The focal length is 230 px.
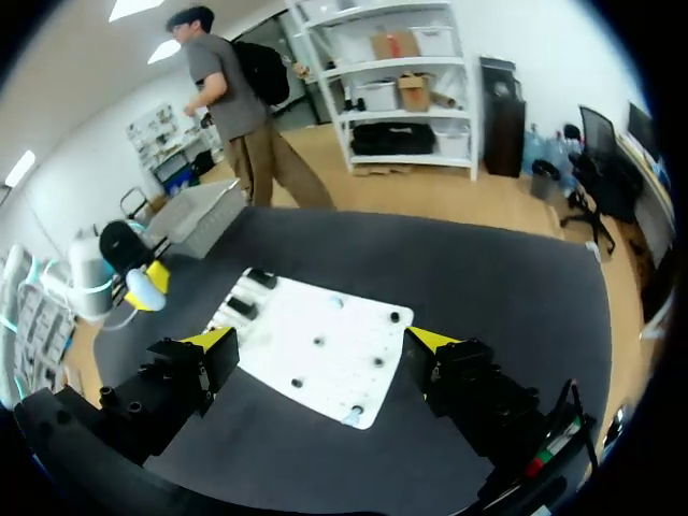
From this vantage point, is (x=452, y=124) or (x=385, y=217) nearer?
(x=385, y=217)

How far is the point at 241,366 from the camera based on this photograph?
28.0cm

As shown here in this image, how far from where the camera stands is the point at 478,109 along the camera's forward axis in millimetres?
1127

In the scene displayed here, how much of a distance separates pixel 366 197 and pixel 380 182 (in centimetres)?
22.3

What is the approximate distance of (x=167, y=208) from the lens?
633 mm

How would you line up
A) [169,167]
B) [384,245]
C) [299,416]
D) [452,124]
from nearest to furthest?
1. [299,416]
2. [384,245]
3. [452,124]
4. [169,167]

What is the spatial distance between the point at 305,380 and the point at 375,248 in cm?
22.8

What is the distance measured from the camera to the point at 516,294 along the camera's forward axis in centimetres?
23.6

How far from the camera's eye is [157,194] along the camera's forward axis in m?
3.09

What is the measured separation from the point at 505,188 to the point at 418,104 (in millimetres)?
933

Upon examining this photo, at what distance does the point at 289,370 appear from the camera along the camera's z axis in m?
0.26

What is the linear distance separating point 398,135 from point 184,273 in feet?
5.89

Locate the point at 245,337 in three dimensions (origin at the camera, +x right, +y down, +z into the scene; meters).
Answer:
(-0.127, 0.130, 0.312)

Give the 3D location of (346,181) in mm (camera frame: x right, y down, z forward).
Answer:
(152, -621, 1951)

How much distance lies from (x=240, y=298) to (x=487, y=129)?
2.10 m

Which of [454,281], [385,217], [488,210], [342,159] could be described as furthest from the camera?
[342,159]

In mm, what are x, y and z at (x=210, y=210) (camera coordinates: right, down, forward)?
(-282, -97, 481)

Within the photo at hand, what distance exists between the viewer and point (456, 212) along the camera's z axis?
1.35 m

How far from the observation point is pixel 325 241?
1.359 ft

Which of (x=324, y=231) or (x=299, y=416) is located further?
(x=324, y=231)

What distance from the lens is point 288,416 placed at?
0.22 metres

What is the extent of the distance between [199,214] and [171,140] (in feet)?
12.57

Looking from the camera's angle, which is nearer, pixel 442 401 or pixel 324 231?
pixel 442 401
